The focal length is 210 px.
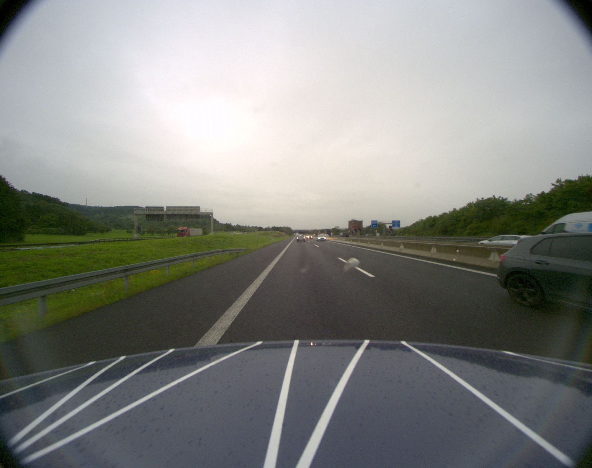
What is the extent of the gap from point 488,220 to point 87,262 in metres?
80.5

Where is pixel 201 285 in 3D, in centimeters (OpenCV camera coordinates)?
(-335, 171, 728)

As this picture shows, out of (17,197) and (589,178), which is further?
(17,197)

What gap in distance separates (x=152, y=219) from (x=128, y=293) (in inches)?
2407

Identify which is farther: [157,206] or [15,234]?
[15,234]

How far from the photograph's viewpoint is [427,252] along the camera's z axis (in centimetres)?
1209

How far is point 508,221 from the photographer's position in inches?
1955

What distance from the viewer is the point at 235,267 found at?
10846mm

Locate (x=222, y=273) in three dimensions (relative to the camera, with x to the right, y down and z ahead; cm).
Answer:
(-338, 169, 945)

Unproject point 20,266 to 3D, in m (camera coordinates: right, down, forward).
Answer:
(-10.50, 1.15, 7.88)

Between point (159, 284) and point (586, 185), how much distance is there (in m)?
67.4

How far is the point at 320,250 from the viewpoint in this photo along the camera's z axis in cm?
2008

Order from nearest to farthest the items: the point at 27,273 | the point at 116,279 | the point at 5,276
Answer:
1. the point at 116,279
2. the point at 5,276
3. the point at 27,273

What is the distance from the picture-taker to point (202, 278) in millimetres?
8588

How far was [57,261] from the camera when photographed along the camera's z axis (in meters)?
9.19

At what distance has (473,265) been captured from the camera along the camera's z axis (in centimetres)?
512

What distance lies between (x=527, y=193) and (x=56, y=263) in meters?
76.8

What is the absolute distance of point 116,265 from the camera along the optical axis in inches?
398

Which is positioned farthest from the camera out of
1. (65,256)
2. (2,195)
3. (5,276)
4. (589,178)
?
(2,195)

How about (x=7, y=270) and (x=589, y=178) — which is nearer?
(x=7, y=270)

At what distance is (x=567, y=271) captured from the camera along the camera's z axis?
328 cm

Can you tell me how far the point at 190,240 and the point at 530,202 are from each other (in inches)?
2812

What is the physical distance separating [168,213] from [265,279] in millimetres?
58019
